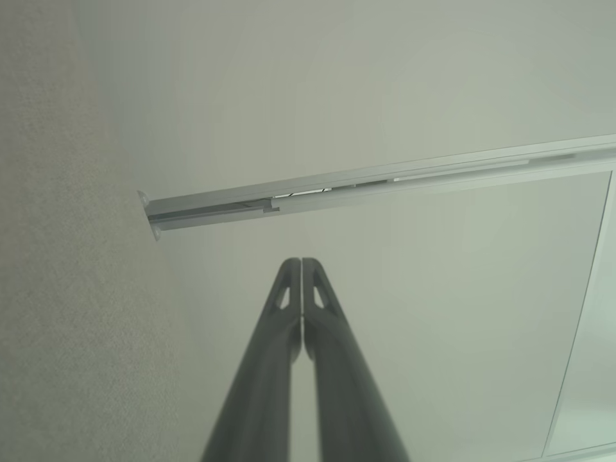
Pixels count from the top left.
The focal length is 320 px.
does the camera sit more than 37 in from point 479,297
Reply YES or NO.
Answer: NO
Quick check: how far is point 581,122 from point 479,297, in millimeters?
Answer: About 371 mm, straight-line.
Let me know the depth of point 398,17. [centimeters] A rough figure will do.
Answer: Point 398,17 sits about 45 cm away.
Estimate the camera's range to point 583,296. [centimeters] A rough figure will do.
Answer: Around 66 cm.
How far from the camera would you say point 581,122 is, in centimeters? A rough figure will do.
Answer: The depth is 52 cm.
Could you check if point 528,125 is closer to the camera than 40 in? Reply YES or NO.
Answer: YES
